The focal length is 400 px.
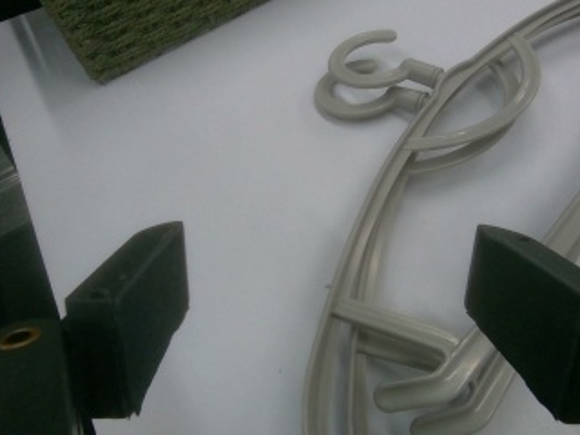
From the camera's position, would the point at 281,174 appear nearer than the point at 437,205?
No

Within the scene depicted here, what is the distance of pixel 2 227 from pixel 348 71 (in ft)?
3.866

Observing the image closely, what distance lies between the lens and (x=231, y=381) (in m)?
0.186

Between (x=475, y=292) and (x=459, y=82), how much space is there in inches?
7.79

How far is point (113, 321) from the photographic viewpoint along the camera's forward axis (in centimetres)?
6.4

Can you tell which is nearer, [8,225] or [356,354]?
[356,354]

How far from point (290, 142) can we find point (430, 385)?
0.176 m

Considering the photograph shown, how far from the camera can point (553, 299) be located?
7.2 cm

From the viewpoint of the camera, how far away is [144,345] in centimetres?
7.4

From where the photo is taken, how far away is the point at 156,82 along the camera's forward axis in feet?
1.068

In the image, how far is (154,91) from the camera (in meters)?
0.319

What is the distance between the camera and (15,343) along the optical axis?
62mm

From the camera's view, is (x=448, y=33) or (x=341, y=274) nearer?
(x=341, y=274)

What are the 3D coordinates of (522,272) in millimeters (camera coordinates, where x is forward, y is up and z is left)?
(80, -11, -47)

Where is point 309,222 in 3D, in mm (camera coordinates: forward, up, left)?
(230, -3, -11)

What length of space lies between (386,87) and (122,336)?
0.265 metres

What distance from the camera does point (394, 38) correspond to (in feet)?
0.943

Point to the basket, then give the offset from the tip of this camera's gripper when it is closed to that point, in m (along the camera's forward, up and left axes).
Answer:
(135, 28), offset (0.207, 0.161, 0.135)
